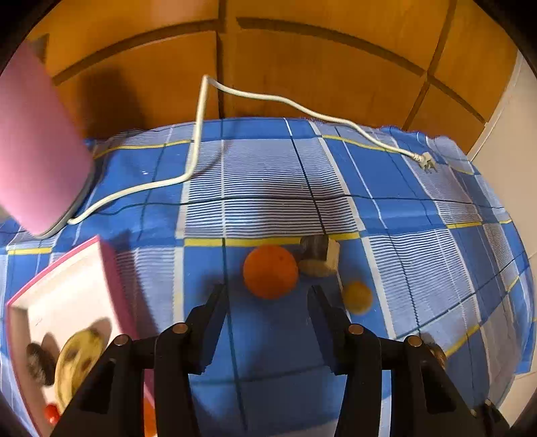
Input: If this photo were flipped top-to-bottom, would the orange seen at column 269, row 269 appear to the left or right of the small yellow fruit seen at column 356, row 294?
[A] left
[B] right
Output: A
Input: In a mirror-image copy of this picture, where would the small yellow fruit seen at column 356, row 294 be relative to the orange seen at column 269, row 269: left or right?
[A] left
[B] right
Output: A
